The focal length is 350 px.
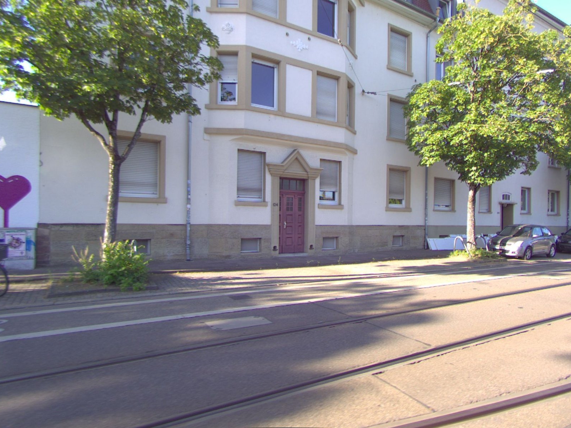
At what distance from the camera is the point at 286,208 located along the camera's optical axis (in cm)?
1504

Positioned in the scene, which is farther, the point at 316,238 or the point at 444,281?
the point at 316,238

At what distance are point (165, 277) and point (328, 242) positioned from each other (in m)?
7.20

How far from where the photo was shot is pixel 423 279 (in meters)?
9.30

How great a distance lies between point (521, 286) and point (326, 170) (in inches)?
317

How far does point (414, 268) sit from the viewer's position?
11.7m

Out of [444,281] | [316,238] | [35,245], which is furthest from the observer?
[316,238]

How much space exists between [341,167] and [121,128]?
8.19 m

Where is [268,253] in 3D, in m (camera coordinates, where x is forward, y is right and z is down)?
(12.68, -0.60, 1.38)

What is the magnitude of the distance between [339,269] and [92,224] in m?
7.40

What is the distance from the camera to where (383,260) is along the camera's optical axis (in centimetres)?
1314

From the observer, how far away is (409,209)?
55.7 feet

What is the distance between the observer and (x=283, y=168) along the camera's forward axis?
12927 millimetres

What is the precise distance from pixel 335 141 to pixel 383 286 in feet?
23.4

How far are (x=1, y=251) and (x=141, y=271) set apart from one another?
2540 mm

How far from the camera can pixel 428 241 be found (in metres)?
17.1

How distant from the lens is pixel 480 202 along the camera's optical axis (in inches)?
796

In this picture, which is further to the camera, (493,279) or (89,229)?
(89,229)

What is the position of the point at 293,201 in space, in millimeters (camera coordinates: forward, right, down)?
(13573, 314, -475)

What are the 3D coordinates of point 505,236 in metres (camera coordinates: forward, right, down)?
(15.78, 9.99, 0.97)

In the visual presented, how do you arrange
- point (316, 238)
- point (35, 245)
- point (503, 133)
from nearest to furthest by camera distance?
point (35, 245) → point (503, 133) → point (316, 238)

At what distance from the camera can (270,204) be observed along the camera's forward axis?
41.8 feet
